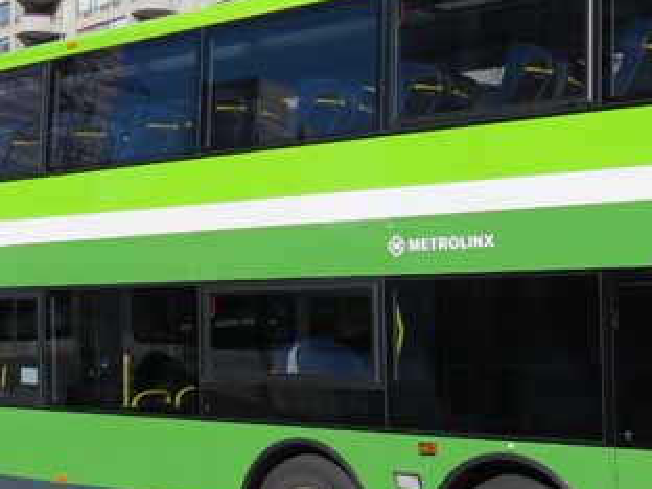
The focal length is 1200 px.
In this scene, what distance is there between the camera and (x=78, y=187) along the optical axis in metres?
9.63

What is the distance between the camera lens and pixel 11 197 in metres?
10.2

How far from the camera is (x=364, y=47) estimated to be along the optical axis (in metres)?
7.91

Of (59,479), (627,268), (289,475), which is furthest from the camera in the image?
(59,479)

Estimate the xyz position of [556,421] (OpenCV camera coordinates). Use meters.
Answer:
(1.32, 1.01, 6.80)

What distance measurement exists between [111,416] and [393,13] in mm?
3847

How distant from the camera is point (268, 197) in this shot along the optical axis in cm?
832

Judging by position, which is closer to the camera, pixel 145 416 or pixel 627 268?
pixel 627 268

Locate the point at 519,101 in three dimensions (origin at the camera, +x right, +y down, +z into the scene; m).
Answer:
(1.15, -0.85, 7.15)

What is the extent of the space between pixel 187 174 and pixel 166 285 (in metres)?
0.84

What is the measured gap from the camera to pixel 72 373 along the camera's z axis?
9.72 meters

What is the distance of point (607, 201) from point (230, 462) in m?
3.36

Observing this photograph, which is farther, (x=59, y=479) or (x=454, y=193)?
(x=59, y=479)

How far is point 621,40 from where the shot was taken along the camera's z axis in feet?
22.1

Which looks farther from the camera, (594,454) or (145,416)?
(145,416)

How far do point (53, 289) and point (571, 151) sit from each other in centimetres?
477

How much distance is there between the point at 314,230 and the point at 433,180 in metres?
1.01

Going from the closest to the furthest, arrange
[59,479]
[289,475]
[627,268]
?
[627,268]
[289,475]
[59,479]

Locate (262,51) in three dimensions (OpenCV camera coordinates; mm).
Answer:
(-445, -1355, 8466)

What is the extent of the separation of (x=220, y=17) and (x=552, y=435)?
3963mm

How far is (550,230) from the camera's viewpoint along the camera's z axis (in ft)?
22.7

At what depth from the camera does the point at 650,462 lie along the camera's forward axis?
643 centimetres

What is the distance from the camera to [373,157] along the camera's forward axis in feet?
25.5
